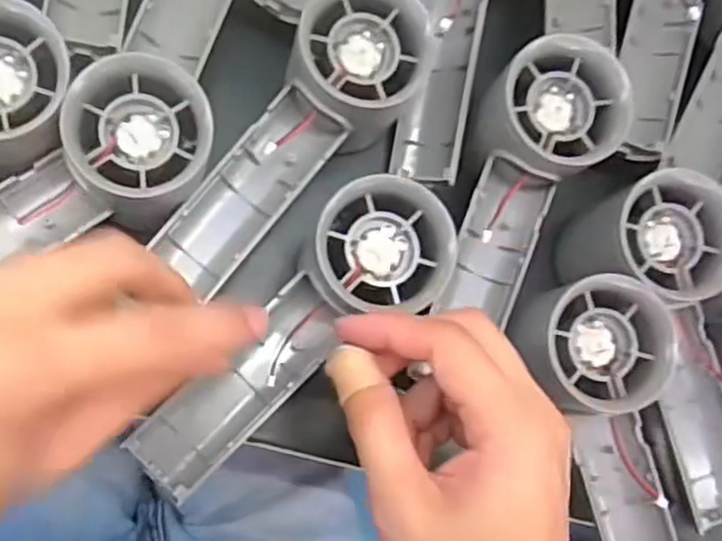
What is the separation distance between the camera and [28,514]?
0.413 meters

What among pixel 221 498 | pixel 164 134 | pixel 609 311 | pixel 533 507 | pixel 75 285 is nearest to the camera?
pixel 75 285

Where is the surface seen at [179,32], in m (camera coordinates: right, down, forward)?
(-0.083, -0.106, 0.316)

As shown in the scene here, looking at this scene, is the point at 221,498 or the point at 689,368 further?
the point at 221,498

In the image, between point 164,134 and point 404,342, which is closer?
point 404,342

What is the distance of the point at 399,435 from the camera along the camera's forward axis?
0.238 m

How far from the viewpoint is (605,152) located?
0.317 metres

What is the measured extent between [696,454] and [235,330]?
0.789 feet

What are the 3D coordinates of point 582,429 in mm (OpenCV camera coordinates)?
(98, 73, 319)

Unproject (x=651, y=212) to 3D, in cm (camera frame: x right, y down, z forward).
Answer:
(12.5, -2.4, 32.5)

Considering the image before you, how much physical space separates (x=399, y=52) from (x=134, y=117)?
0.115 metres

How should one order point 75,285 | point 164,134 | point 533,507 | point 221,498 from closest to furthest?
point 75,285
point 533,507
point 164,134
point 221,498

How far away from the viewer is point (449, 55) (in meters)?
0.346

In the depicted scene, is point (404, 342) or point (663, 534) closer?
point (404, 342)

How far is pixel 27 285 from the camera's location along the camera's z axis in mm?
170

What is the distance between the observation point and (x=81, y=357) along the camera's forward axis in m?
0.173

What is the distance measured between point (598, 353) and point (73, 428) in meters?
0.220

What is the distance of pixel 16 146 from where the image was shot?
0.889 ft

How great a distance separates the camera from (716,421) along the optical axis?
33.5 centimetres

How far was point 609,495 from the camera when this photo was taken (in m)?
0.316

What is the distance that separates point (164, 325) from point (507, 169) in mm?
191

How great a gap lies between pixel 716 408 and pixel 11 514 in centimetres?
40.8

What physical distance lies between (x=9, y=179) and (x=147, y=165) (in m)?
0.058
